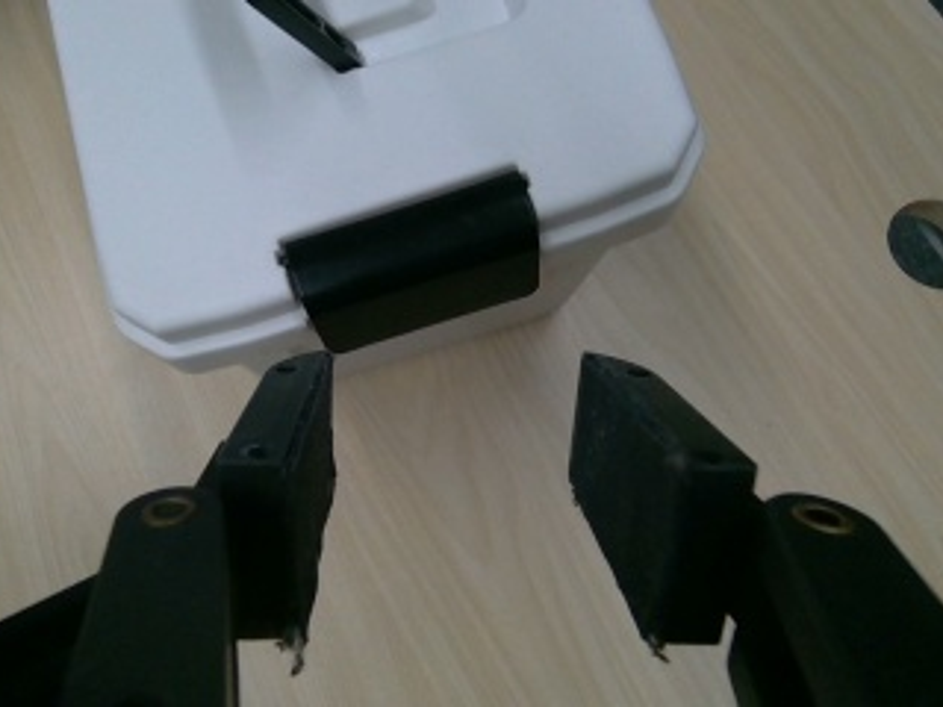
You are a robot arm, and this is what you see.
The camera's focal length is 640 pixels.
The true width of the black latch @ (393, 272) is 3.5 cm.
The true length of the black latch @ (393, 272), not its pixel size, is 6.7 cm.
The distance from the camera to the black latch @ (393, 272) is 17.3 cm.
